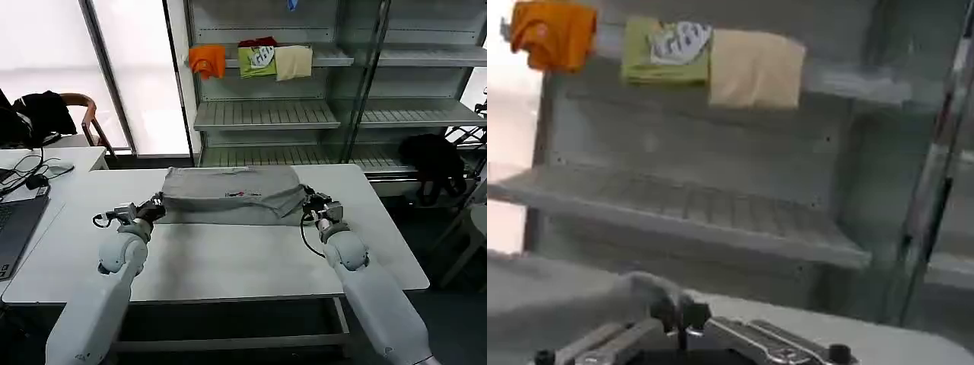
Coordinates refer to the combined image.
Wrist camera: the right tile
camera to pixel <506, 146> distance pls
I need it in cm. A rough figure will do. 156 cm
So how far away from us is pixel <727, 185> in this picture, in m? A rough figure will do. 1.37 m
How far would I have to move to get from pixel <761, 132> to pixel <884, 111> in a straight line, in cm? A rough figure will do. 35 cm
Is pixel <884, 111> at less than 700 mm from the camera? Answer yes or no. No
